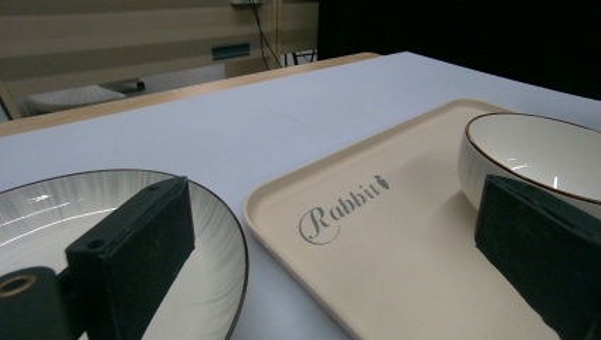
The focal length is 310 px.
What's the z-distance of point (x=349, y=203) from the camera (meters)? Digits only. 0.243
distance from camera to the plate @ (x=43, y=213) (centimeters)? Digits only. 19.3
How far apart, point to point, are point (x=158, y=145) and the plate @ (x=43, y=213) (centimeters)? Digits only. 12.4
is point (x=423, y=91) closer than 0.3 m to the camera Nope.
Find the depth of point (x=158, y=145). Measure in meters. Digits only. 0.304
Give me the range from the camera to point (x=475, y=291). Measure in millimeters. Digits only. 182
